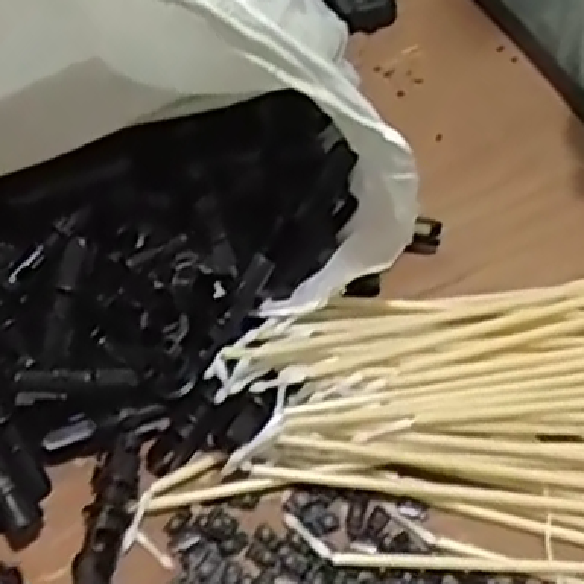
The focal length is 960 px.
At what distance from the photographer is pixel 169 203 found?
0.530 m

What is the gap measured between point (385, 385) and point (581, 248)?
183 millimetres

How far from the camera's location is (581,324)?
0.511m

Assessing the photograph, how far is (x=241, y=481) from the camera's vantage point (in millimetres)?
480

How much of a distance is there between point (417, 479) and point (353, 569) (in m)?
0.056

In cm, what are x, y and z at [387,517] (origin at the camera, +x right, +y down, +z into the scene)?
(4.7, 11.3, 48.3)

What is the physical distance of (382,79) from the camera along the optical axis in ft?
2.183

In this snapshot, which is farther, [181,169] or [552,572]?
[181,169]

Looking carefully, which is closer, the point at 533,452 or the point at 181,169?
the point at 533,452

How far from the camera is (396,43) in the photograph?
2.249 feet

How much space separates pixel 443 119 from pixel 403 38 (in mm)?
79

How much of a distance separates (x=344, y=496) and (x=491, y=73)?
1.103 ft

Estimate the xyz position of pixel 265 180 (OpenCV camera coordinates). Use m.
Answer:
(-0.015, -0.062, 0.529)

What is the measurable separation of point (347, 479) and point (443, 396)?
6.5 centimetres

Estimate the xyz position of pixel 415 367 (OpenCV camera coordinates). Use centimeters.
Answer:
(6.4, 3.9, 49.6)

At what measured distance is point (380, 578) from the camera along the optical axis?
18.20 inches

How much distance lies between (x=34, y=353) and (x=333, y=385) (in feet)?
0.510

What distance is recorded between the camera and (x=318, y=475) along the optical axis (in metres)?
0.482

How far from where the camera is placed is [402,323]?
1.691ft

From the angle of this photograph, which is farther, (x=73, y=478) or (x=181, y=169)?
(x=181, y=169)

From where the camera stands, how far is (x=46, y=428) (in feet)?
1.573
